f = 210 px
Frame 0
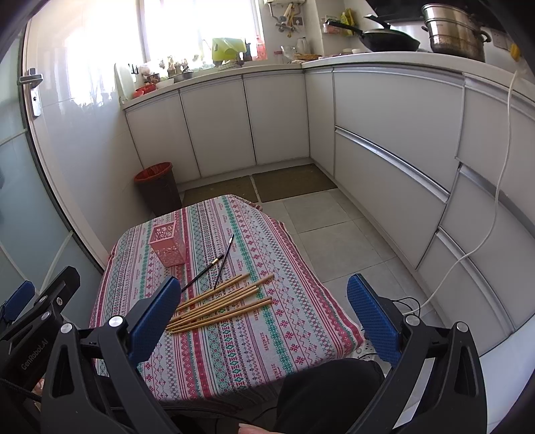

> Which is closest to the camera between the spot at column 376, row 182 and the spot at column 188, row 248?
spot at column 188, row 248
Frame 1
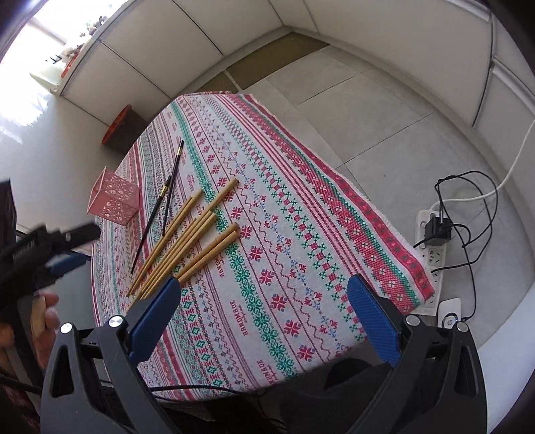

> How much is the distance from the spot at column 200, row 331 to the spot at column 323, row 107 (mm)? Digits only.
665
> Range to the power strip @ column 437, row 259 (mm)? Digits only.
292
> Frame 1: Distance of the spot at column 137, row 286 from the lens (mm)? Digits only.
305
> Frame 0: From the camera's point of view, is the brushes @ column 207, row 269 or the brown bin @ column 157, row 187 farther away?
brown bin
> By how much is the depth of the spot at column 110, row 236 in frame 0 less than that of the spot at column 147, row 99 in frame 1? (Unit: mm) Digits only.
139
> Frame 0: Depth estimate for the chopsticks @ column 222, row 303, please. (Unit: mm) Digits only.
430
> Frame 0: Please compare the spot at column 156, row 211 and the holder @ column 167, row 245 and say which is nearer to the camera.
holder @ column 167, row 245
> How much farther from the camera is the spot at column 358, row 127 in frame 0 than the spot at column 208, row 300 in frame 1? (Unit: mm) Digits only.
538
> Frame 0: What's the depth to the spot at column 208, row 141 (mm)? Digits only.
1263
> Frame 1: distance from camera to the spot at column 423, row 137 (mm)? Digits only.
388
